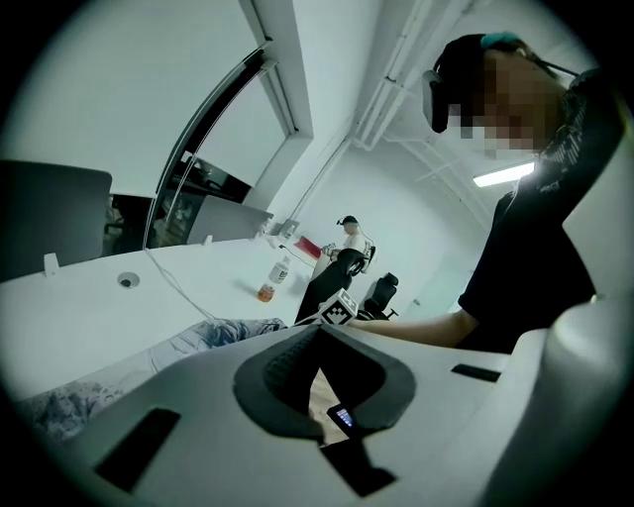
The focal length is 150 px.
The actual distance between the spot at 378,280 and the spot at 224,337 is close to 2.80 m.
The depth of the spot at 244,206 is 0.78 m.
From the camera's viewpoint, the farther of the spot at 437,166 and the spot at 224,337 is the spot at 437,166.
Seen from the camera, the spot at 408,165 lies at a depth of 2.33 m.
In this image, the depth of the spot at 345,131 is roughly 1.80 m.
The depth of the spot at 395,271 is 2.69 m.
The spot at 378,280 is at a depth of 2.72 m.
